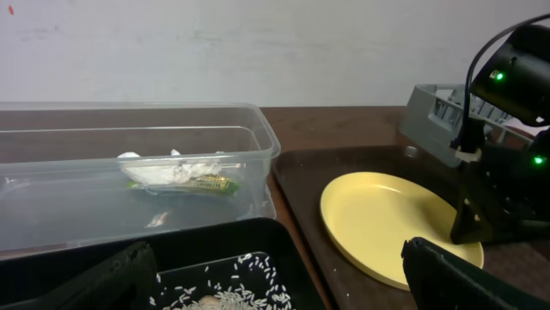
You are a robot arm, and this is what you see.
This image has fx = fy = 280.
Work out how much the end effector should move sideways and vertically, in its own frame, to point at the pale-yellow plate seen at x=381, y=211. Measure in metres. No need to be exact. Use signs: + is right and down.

(0.14, 0.15)

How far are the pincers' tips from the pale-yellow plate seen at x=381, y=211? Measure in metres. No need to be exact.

0.31

